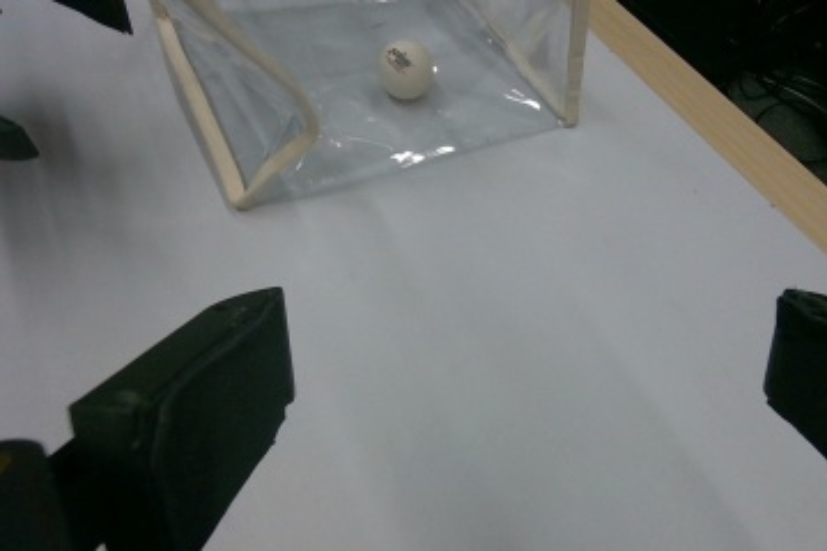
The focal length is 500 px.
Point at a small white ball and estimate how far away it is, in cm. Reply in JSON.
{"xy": [403, 58], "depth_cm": 36.2}
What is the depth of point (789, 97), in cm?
158.8
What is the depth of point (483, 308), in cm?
27.7
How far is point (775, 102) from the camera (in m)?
1.562
